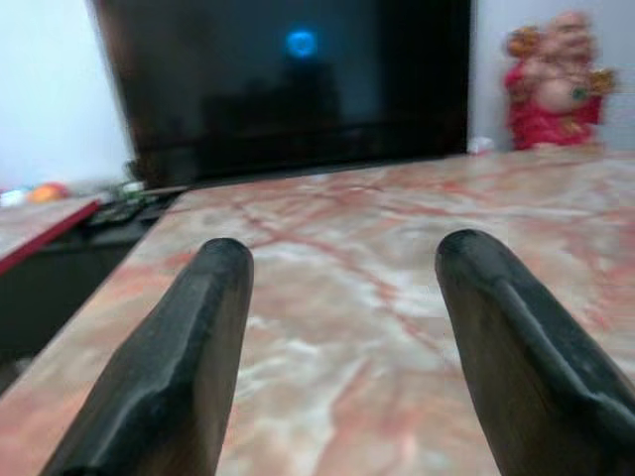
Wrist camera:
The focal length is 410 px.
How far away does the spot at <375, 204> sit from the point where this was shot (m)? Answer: The spot at <375, 204> sits about 0.633 metres away.
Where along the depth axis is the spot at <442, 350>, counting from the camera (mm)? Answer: The camera is 298 millimetres from the spot at <442, 350>.
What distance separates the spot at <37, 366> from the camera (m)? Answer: 0.334 metres or so.
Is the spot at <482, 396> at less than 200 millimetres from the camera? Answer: Yes
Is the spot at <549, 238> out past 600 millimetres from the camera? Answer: No
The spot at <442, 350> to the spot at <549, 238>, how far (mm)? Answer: Roughly 241 millimetres in a straight line.
